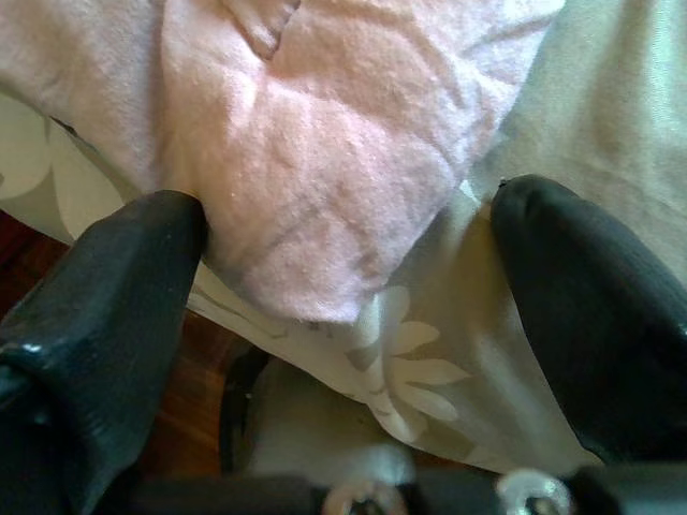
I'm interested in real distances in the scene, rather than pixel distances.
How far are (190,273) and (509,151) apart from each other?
0.228ft

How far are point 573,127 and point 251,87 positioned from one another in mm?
66

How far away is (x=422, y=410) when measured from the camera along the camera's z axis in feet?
0.428

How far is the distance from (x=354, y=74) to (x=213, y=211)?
0.038 meters

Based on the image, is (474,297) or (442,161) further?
(474,297)

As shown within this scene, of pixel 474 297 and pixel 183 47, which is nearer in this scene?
pixel 183 47

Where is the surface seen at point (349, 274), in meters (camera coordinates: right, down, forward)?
(0.002, 0.004, 0.081)

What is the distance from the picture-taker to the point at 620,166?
8.8cm

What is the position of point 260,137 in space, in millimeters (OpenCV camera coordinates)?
(-14, -21, 78)

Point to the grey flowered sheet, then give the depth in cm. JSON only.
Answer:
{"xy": [429, 354], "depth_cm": 12.2}

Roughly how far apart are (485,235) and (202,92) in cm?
6.7

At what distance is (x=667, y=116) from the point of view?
0.283ft

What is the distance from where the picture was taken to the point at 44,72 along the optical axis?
0.291 ft

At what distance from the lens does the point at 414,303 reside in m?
0.117

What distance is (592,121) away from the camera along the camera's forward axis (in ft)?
0.287

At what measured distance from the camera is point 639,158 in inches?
3.42

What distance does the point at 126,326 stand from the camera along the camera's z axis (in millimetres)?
63

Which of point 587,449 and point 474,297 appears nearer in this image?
point 587,449
